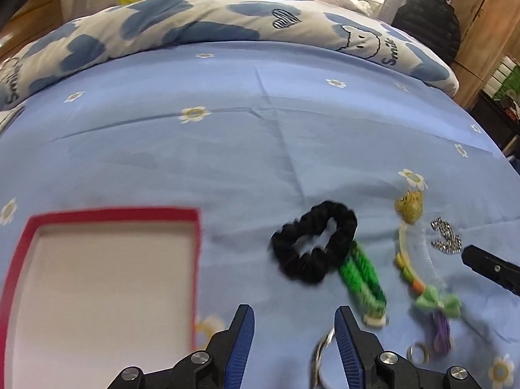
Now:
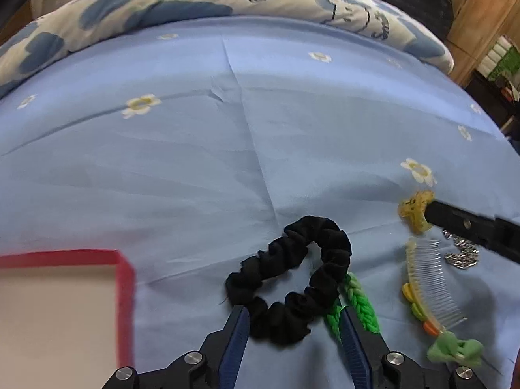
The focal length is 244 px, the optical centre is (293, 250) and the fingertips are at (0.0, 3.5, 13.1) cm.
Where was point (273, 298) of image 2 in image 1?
[303, 251]
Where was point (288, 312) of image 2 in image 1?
[315, 256]
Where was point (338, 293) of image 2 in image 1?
[348, 253]
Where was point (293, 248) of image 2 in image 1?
[318, 220]
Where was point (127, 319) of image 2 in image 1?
[196, 259]
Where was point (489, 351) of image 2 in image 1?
[471, 317]
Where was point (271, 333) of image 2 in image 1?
[301, 274]
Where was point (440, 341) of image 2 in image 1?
[425, 293]
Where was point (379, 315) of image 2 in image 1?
[378, 273]
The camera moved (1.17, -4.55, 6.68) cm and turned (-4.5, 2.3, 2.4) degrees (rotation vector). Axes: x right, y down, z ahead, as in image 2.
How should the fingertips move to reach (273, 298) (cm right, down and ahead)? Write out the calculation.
Match in image 1: (303, 251)
Lens distortion: small
Corrected for the turn = (303, 251) rotated by (4.5, -2.3, -2.4) degrees = (293, 232)
Disparity in y = 232 - 298 = -66 px
Pixels from centre = 232 - 250 = -18 px
Depth = (focal length * move down - pixels from centre * move ahead) / disparity = (244 * (-4.55) - (-18) * 6.68) / (-66) = (-1110.2 - (-120.24)) / (-66) = -989.96 / (-66) = 15.0 cm
Right of the camera = (x - centre x) * depth / focal length = (273 - 293) * 15.0 / 244 = -1.2 cm
Down from the camera = (y - centre y) * depth / focal length = (298 - 250) * 15.0 / 244 = 3.0 cm
From the fingertips = (right, down, depth) - fingertips = (-1.2, 3.0, 15.0) - (0.0, 3.5, 13.1) = (-1.2, -0.5, 1.9) cm
Would closing now pinch that exact spot? no
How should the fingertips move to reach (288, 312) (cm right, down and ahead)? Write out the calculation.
Match in image 1: (315, 256)
Lens distortion: small
Corrected for the turn = (315, 256) rotated by (4.5, -2.3, -2.4) degrees = (305, 236)
Disparity in y = 236 - 312 = -76 px
Pixels from centre = 236 - 250 = -14 px
Depth = (focal length * move down - pixels from centre * move ahead) / disparity = (244 * (-4.55) - (-14) * 6.68) / (-76) = (-1110.2 - (-93.52)) / (-76) = -1016.68 / (-76) = 13.4 cm
Right of the camera = (x - centre x) * depth / focal length = (288 - 293) * 13.4 / 244 = -0.3 cm
Down from the camera = (y - centre y) * depth / focal length = (312 - 250) * 13.4 / 244 = 3.4 cm
From the fingertips = (right, down, depth) - fingertips = (-0.3, 3.4, 13.4) - (0.0, 3.5, 13.1) = (-0.3, -0.1, 0.3) cm
Would closing now pinch that exact spot? yes
